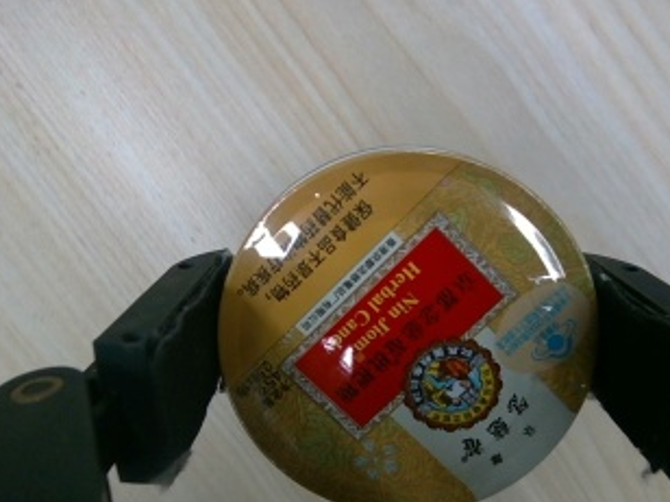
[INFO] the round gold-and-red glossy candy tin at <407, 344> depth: 3.0 inches
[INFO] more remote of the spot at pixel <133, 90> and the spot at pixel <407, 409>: the spot at pixel <133, 90>
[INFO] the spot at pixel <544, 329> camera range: 3.0 inches
